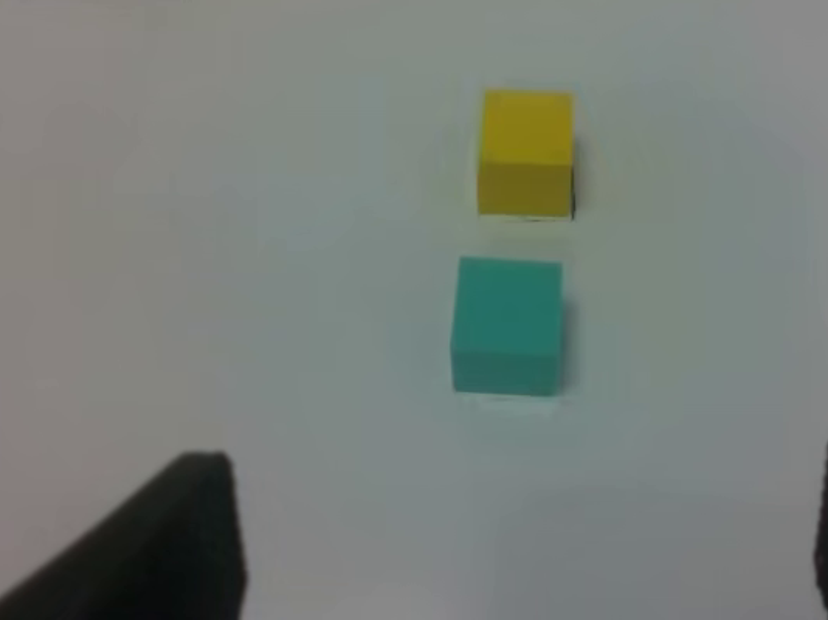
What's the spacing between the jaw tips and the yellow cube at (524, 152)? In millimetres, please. Approximately 288 millimetres.
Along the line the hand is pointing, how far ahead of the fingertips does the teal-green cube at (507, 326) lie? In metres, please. Approx. 0.215 metres.
